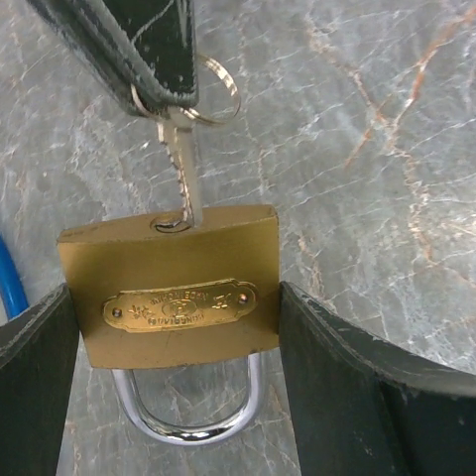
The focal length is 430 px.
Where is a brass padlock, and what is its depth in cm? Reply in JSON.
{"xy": [174, 287], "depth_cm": 13.0}
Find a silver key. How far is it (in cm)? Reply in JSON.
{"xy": [177, 138], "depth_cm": 10.4}
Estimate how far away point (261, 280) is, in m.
0.133
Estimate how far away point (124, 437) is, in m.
0.217
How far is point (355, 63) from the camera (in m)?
0.208
